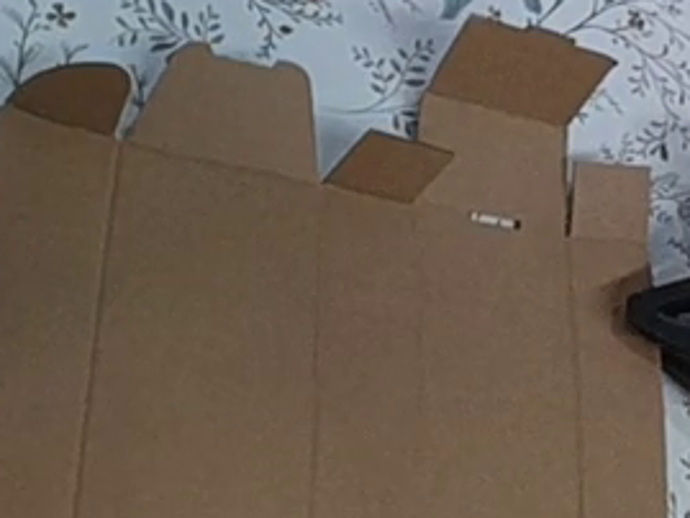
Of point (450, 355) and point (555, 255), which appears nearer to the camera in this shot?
point (450, 355)

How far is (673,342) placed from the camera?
1.331ft

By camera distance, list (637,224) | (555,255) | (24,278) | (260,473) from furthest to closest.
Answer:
(637,224) → (555,255) → (260,473) → (24,278)

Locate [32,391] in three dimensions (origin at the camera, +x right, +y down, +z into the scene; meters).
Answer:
(-0.111, 0.050, 0.299)

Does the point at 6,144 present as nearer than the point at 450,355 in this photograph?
Yes

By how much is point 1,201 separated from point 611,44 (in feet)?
1.23

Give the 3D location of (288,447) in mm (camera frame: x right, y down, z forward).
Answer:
(-21, 74, 340)

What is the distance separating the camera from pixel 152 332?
0.33m

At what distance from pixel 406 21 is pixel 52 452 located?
0.28 meters

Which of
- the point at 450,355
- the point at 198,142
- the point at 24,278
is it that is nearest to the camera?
the point at 24,278

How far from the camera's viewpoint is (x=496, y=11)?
0.47m

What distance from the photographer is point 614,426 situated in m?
0.42

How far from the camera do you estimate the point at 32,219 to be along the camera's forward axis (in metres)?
0.32

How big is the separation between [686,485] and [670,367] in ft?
0.21

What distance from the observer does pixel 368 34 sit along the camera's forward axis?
16.72 inches

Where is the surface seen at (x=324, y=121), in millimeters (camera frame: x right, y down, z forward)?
(-9, -62, 396)

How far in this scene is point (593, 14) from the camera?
51.6 centimetres

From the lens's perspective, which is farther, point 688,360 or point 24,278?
point 688,360

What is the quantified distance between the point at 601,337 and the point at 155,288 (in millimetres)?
229

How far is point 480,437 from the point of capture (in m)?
0.38

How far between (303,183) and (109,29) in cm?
10.8

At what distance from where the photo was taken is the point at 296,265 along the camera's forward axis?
1.196 ft

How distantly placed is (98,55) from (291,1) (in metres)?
0.10
